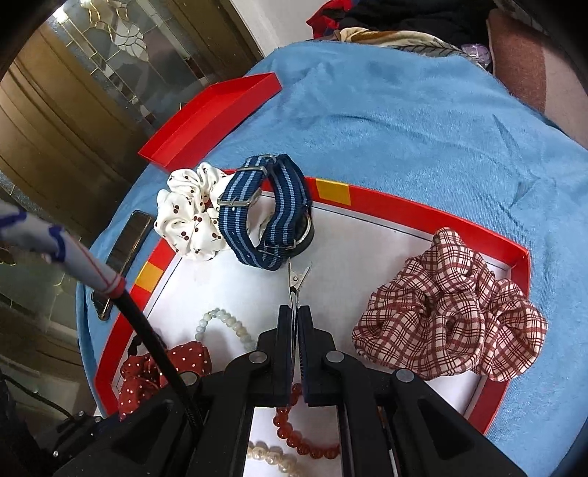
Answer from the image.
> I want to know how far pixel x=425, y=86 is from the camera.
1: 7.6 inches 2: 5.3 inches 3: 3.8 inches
1
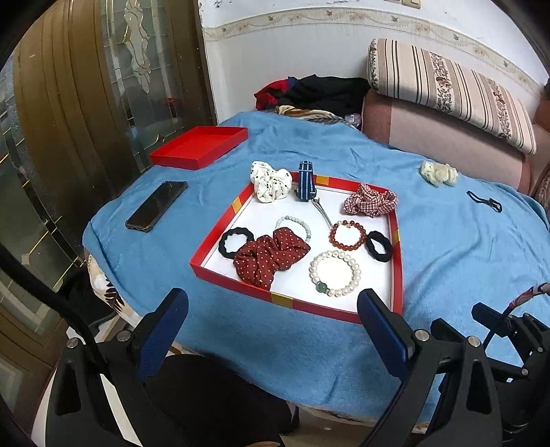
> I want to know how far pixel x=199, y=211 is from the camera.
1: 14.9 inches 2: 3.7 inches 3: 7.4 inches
1
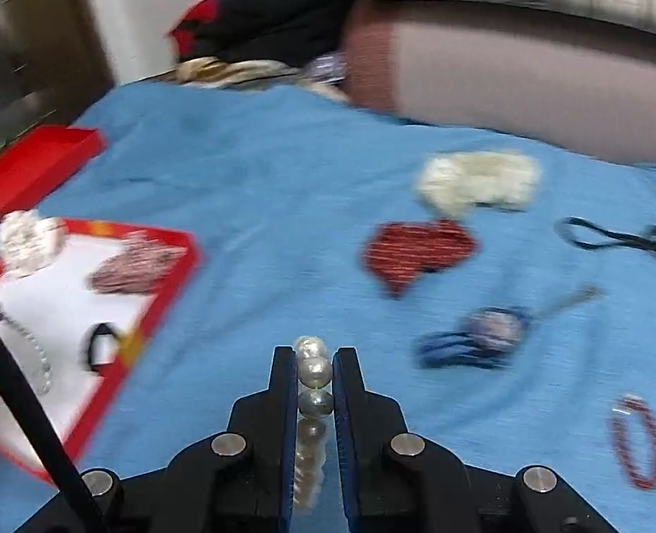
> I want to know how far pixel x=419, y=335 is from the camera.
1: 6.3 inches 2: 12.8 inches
2
